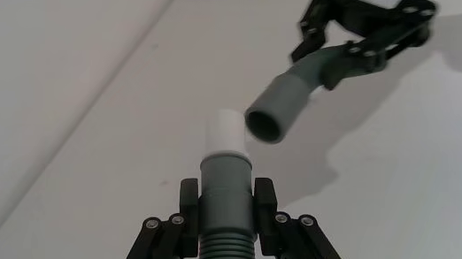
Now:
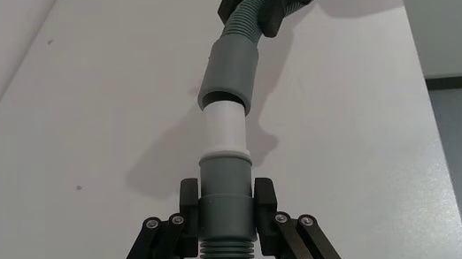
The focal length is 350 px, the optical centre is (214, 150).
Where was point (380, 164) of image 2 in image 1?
out of view
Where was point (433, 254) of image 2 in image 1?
out of view
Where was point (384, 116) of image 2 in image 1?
out of view
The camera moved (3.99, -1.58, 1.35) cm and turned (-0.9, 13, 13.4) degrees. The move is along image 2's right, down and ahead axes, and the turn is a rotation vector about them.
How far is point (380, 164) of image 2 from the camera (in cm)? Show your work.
Match in image 1: out of view, so can't triangulate
Depth: about 28.8 cm
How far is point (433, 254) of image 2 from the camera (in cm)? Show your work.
Match in image 1: out of view, so can't triangulate
Depth: about 24.3 cm
